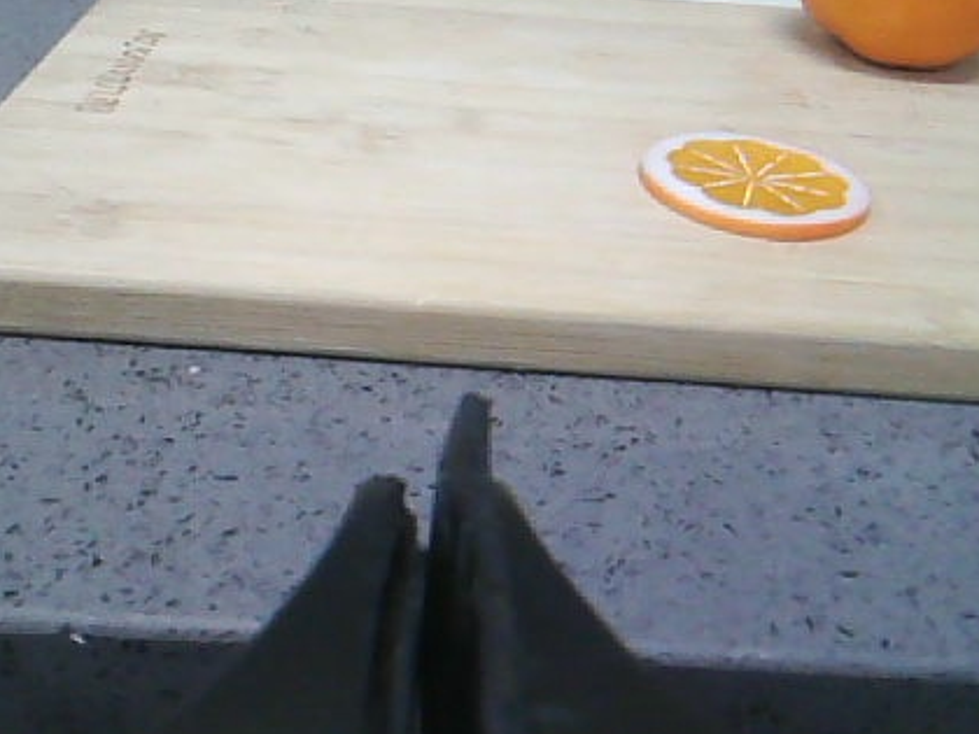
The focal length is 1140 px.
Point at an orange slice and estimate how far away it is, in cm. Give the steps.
Pixel: (735, 180)
Edges: (644, 159), (866, 215)
Size in pixels = √((866 − 644)² + (215 − 159)²) = 229 px
True size ≈ 5.7 cm
Depth = focal length × true size / size in pixels = 1140 × 5.7 / 229 = 28.4 cm
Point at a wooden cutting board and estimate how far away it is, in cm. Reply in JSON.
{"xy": [252, 157], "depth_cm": 29.7}
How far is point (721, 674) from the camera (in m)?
0.184
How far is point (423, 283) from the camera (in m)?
0.250
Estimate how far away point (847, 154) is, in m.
0.326
